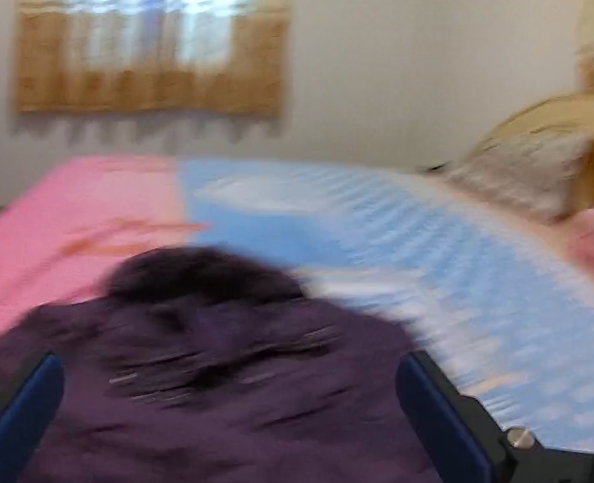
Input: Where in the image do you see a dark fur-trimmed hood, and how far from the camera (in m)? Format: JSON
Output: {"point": [205, 271], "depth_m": 0.48}
